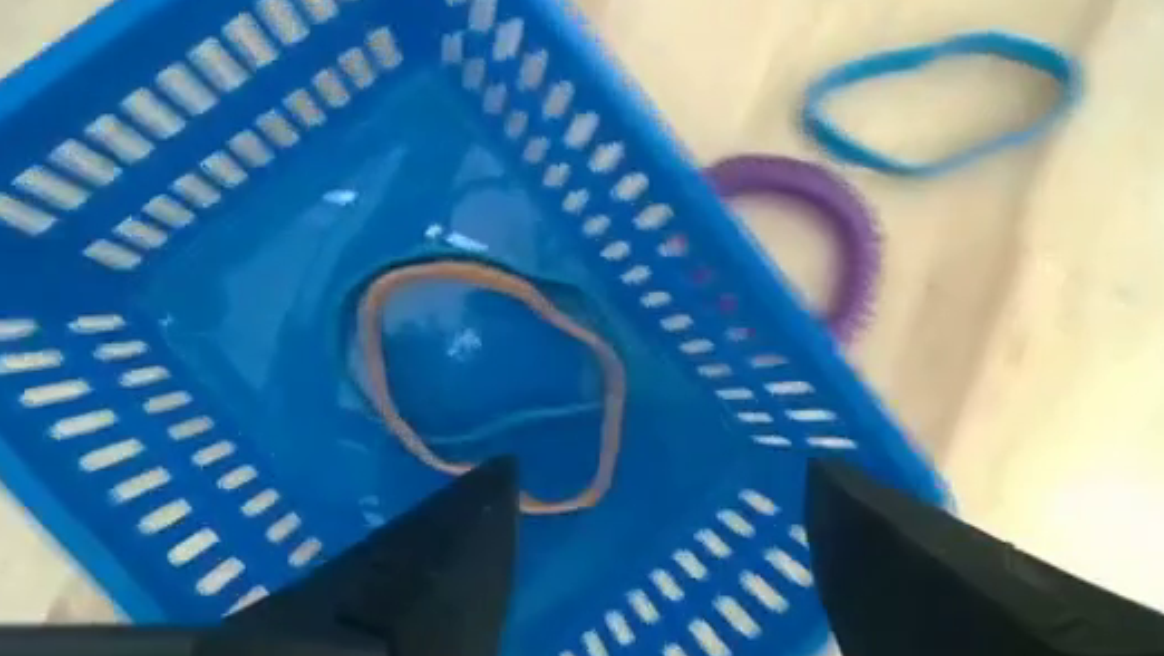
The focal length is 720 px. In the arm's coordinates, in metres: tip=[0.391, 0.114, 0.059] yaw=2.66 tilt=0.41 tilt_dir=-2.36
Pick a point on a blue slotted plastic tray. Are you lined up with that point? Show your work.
Blue slotted plastic tray: pixel (308, 117)
Spot straight below the gripper: (618, 443)
Error right in the picture ≈ -0.069 m
Error up in the picture ≈ 0.071 m
Picture right, in the arm's axes = (cos(yaw), sin(yaw)) = (cos(2.66), sin(2.66)) = (-0.886, 0.463)
Picture up, in the arm's axes = (-sin(yaw), cos(yaw)) = (-0.463, -0.886)
Move = error right · picture right + error up · picture up = -0.069 · (-0.886, 0.463) + 0.071 · (-0.463, -0.886) = (0.028, -0.095) m
Goal = tip + move = (0.391, 0.114) + (0.028, -0.095) = (0.419, 0.019) m
Length of the move = √(0.028² + (-0.095)²) = 0.099 m
Lined up (within 0.02 m)? 0.099 ≥ 0.02, so no
